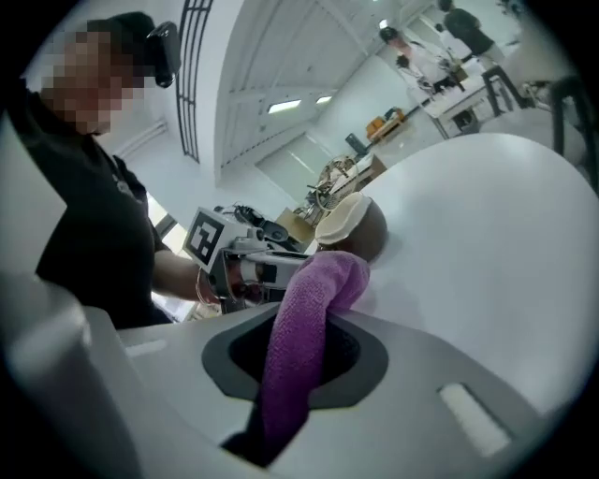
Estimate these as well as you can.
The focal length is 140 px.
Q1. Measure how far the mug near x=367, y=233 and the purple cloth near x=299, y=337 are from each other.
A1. 14 centimetres.

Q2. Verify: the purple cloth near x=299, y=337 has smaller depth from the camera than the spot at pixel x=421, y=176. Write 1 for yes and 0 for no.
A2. 1

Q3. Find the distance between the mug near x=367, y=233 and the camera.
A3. 17 centimetres.

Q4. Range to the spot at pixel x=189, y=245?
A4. 15 centimetres.

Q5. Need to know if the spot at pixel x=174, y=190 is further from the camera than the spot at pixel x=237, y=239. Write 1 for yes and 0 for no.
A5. 1

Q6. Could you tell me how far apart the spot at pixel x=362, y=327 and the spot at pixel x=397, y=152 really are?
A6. 350 centimetres.

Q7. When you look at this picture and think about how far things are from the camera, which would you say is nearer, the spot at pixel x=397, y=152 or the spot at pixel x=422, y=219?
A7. The spot at pixel x=422, y=219.

